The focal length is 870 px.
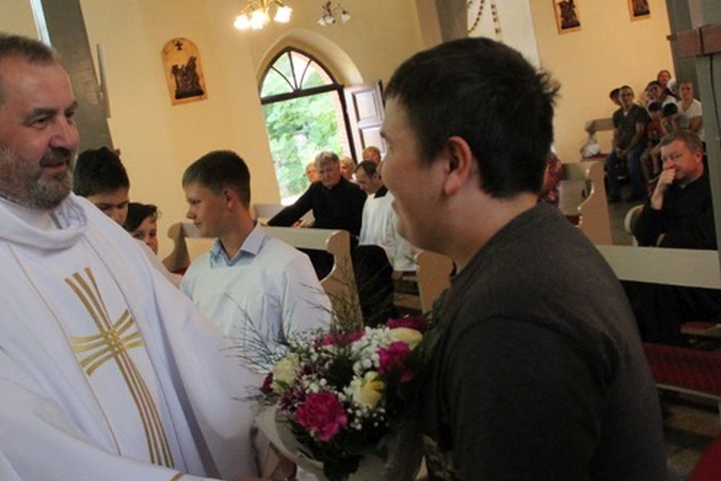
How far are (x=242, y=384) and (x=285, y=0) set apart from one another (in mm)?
13984

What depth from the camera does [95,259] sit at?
2.11 m

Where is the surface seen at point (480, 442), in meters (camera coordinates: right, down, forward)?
(0.15, 0.25, 1.07)

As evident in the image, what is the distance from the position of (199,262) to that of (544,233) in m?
2.64

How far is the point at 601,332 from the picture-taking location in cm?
111

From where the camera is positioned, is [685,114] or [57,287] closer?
[57,287]

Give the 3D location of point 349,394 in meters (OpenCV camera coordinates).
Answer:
(-0.02, 0.22, 1.26)

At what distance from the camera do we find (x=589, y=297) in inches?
44.5

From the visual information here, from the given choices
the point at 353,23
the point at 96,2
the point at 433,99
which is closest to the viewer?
the point at 433,99

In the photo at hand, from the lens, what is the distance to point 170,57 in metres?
12.3

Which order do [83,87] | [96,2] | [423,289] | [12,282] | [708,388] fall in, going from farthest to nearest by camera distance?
[96,2] > [83,87] > [423,289] > [708,388] > [12,282]

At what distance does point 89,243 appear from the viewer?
6.98ft

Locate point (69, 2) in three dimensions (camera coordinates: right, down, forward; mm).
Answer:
(-2522, -2063, 7482)

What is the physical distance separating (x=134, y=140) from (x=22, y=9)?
7.43 ft

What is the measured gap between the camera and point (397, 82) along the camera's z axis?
1242 millimetres

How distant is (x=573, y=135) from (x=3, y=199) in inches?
628

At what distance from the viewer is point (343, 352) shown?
4.44 ft

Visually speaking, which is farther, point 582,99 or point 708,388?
point 582,99

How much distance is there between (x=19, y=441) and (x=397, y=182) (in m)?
0.90

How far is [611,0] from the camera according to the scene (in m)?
17.8

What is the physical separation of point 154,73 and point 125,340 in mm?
10730

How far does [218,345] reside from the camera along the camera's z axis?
87.0 inches
